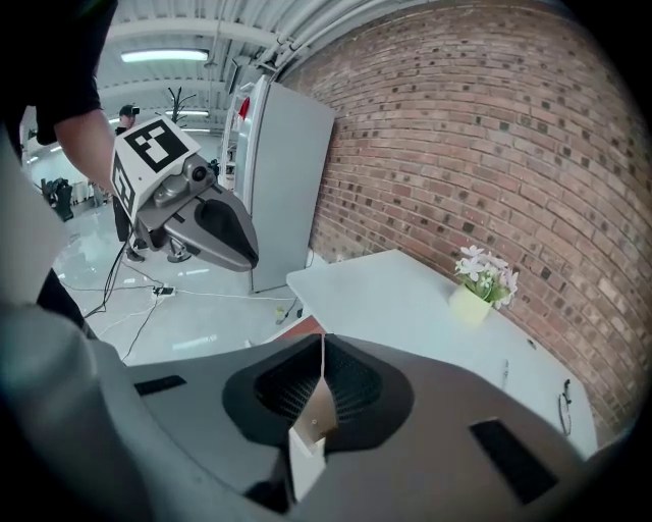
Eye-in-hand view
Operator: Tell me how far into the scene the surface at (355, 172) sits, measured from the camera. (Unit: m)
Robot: ~0.932 meters
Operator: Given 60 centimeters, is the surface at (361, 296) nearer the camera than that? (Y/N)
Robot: Y
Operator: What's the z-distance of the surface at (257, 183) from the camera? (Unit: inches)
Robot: ~33.7 inches
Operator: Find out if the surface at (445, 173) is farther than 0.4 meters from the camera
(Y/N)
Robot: Y
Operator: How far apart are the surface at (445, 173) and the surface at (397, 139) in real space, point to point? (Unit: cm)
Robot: ~33.0 centimeters
